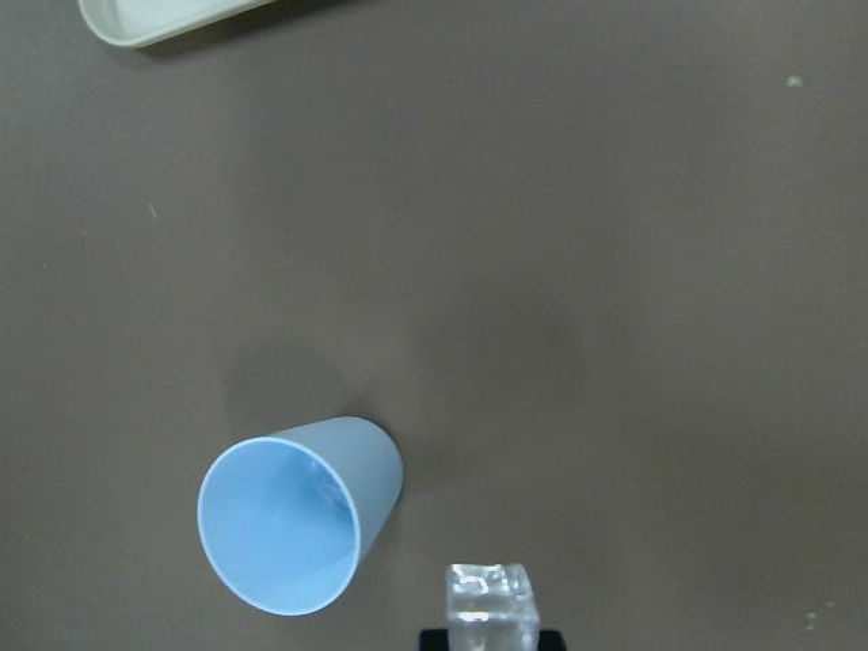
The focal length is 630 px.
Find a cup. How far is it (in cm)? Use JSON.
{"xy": [296, 501], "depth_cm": 32.7}
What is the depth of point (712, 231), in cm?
28.0
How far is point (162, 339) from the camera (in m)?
0.371
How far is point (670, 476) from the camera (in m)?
0.293
